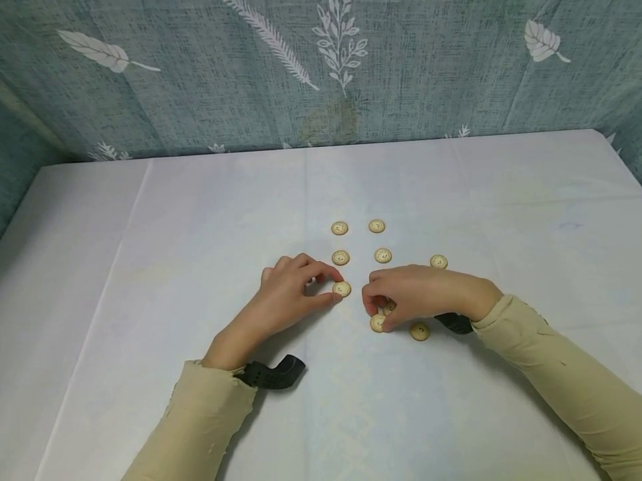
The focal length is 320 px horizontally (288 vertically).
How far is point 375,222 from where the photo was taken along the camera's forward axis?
1.583 ft

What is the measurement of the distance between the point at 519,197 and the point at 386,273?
0.956ft

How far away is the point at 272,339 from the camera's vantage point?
0.418 metres

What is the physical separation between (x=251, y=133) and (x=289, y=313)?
0.374m

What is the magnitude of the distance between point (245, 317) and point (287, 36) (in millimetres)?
410

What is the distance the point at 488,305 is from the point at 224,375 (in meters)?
0.265

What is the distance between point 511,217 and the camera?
465mm

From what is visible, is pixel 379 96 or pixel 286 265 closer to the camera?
pixel 286 265

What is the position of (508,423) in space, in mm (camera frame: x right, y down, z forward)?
(204, 223, 327)

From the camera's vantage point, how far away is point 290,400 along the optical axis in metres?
0.377

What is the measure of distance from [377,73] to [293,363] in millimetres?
470

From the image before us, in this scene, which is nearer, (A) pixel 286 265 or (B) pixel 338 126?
(A) pixel 286 265

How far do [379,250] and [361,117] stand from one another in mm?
268

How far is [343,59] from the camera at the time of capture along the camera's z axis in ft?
1.555

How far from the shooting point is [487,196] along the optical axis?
0.490m

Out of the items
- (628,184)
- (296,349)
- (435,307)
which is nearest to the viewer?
(435,307)

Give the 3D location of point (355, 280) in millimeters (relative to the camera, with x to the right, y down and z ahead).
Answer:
(48, 60, 441)

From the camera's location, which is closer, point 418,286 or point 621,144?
point 418,286

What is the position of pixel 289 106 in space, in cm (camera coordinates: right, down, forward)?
(-5.0, -24.0, 53.7)

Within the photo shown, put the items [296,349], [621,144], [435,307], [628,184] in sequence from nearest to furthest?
1. [435,307]
2. [296,349]
3. [628,184]
4. [621,144]

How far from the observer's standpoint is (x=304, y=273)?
1.308 feet

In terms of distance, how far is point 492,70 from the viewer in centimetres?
47.1

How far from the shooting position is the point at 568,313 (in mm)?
371
